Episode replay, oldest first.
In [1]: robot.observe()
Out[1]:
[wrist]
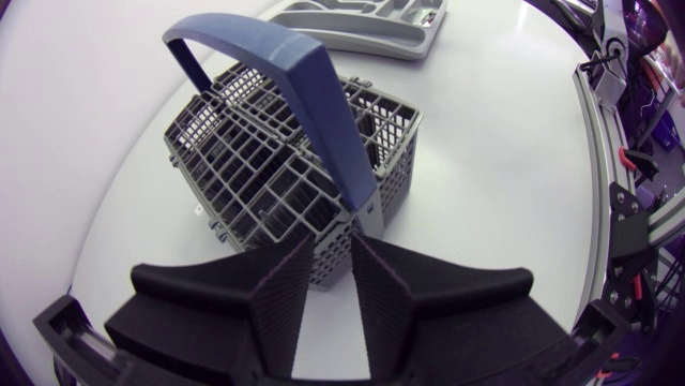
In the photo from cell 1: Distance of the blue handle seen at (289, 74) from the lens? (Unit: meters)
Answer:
0.067 metres
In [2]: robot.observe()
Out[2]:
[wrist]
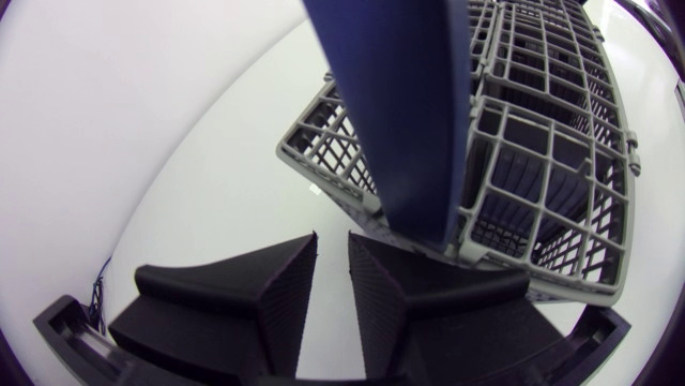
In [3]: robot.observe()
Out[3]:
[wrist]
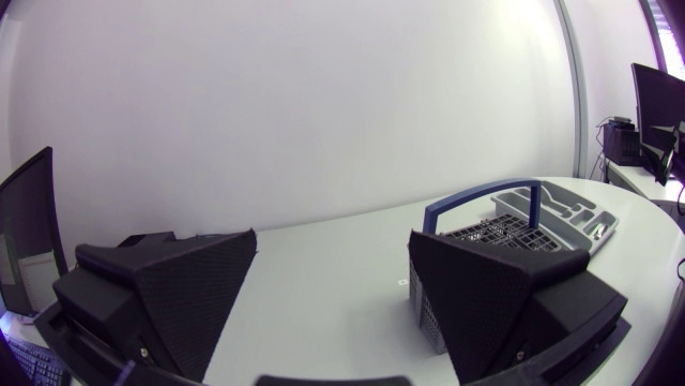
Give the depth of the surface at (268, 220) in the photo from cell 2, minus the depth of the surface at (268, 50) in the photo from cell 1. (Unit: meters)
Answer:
0.179 metres
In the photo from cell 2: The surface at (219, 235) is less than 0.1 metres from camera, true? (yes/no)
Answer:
no
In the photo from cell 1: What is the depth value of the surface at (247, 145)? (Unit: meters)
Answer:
0.180 metres
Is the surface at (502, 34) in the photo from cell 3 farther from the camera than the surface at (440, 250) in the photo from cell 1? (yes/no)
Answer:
yes
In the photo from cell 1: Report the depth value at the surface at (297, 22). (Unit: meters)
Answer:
0.469 metres
